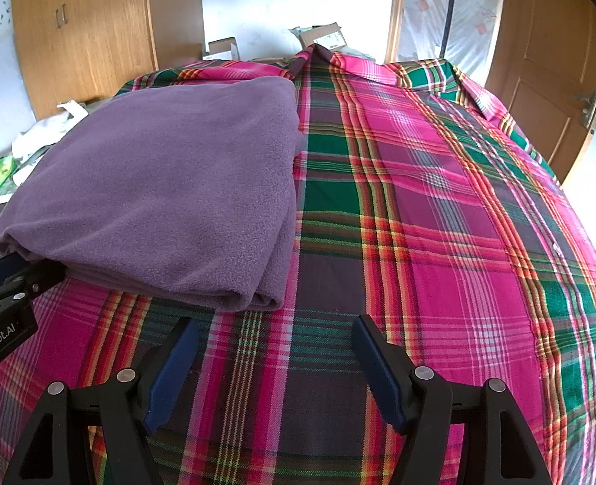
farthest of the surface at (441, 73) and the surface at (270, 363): surface at (441, 73)
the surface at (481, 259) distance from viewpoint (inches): 6.2
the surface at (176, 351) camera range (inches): 3.3
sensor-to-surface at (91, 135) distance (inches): 6.1
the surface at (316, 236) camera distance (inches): 6.2
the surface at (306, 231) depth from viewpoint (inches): 6.3
